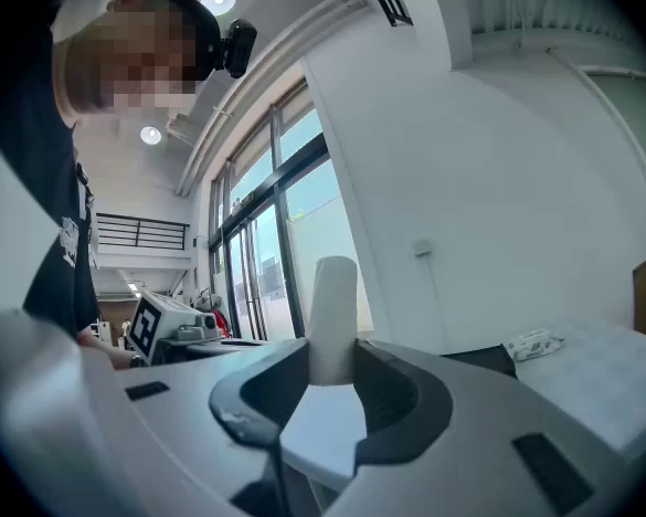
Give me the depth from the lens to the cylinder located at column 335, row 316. 10.7 cm
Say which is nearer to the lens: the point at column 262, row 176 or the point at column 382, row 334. the point at column 382, row 334
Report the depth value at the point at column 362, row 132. 102.9 cm
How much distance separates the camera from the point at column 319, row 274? 12.0 cm
